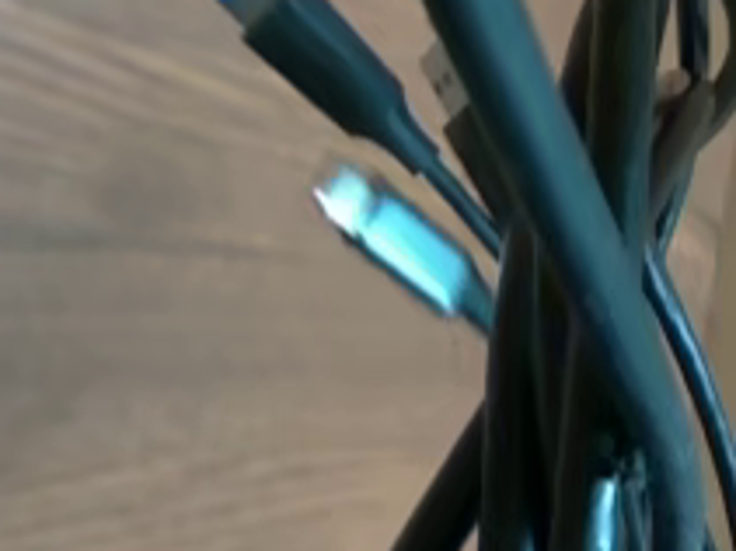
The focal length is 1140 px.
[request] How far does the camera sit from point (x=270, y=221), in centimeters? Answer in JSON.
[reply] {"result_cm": 50.8}
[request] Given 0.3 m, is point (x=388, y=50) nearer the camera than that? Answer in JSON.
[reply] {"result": false}
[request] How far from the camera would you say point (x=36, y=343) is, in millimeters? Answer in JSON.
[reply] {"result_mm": 433}
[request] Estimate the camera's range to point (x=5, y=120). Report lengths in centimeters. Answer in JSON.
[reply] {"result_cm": 41.4}
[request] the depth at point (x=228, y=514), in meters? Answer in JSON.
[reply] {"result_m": 0.512}
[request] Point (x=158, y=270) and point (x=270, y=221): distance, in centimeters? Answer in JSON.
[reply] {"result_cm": 6.0}
